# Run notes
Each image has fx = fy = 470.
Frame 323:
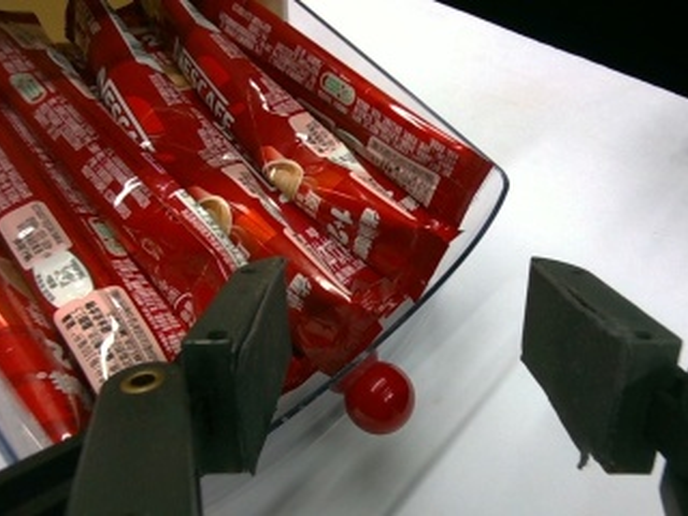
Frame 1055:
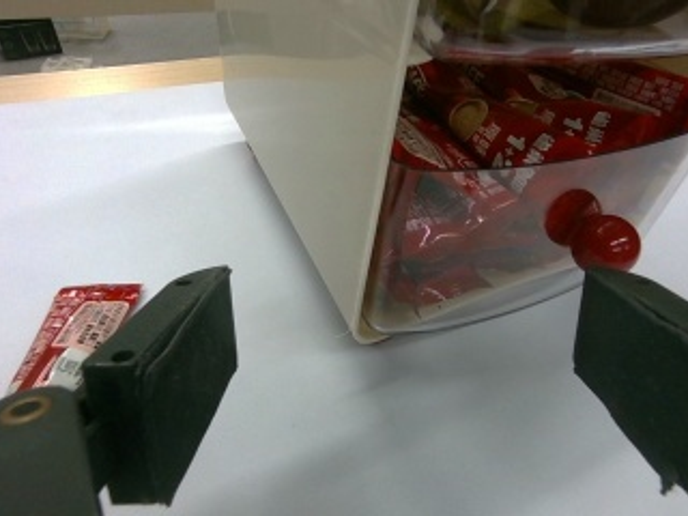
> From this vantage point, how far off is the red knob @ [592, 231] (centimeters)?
12.2 centimeters
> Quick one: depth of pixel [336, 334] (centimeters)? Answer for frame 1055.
16.6 centimeters
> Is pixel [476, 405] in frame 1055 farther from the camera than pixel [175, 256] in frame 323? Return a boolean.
true
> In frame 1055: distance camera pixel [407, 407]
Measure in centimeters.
14.7 centimeters
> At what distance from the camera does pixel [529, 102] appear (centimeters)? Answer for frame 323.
26.7 centimeters
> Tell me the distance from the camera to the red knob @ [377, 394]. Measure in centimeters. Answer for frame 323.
11.4 centimeters
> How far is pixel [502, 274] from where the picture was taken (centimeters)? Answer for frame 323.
18.0 centimeters
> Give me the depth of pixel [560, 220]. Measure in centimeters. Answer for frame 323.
20.1 centimeters
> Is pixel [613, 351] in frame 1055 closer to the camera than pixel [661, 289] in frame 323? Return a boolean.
true
